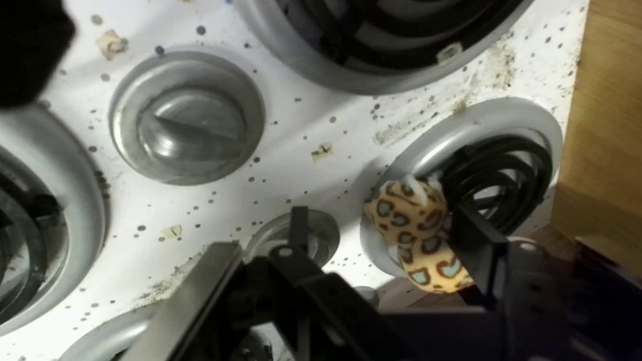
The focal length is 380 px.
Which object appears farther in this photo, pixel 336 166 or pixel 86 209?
pixel 336 166

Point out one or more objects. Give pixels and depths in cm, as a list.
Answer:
- wooden wall (607, 99): 19.1 cm
- black burner (506, 186): 21.5 cm

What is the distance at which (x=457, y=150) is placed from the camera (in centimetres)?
18.7

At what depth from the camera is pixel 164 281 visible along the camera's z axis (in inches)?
7.42

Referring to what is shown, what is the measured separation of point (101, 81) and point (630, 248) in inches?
11.64

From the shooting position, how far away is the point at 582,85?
201 mm

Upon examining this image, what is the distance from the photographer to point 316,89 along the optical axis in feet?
0.49

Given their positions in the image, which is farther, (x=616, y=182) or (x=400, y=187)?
(x=616, y=182)

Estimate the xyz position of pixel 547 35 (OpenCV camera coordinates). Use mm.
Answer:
(105, -67, 174)

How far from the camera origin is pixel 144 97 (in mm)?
125

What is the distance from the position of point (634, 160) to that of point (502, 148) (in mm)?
71

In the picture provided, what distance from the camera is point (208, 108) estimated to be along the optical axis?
0.13 m

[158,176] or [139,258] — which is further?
[139,258]

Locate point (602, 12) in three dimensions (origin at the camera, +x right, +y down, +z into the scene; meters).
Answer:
(0.125, -0.075, 0.167)

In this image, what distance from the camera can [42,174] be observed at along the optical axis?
0.13 metres

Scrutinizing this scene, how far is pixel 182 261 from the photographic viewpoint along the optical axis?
0.18 meters

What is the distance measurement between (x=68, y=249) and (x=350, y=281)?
16.3cm

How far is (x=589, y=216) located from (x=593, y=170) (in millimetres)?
42
